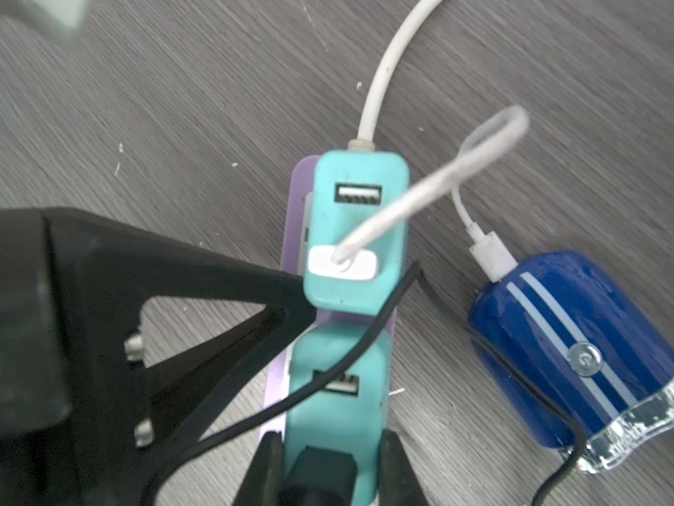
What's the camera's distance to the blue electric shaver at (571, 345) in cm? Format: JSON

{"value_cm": 11.5}

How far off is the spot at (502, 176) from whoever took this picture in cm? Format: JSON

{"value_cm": 15.4}

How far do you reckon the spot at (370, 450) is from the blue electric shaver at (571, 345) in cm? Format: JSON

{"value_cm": 7.8}

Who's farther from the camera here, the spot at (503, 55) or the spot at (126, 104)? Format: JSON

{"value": "spot at (126, 104)"}

